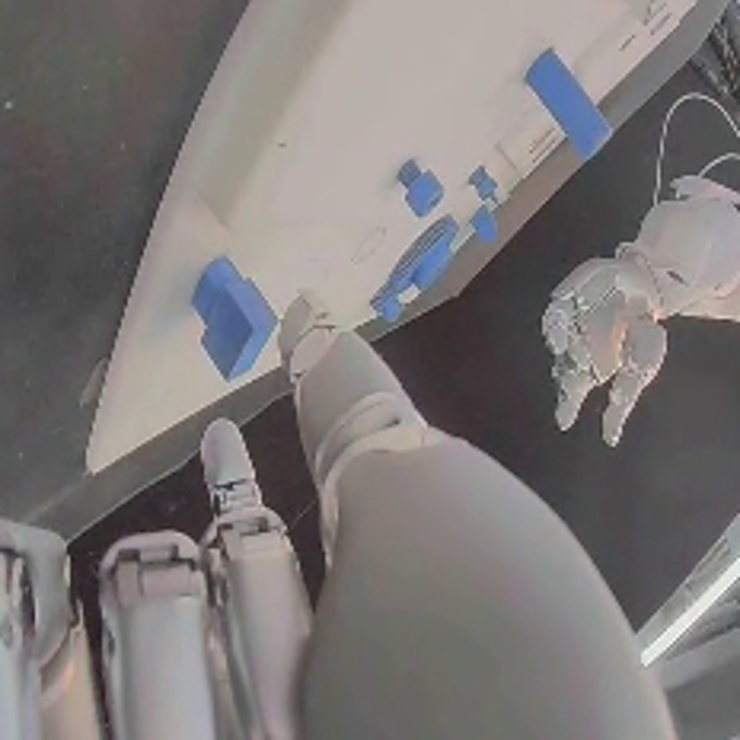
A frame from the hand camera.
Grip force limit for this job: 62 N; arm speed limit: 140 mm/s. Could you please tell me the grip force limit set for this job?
The grip force limit is 62 N.
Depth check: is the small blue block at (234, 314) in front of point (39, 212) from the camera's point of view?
No.
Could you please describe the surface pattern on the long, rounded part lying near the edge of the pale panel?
It has ridges or grooves running along its length.
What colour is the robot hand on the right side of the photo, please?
Pale grey or whitish
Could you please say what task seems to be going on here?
Handling or holding a pale panel with robot hands
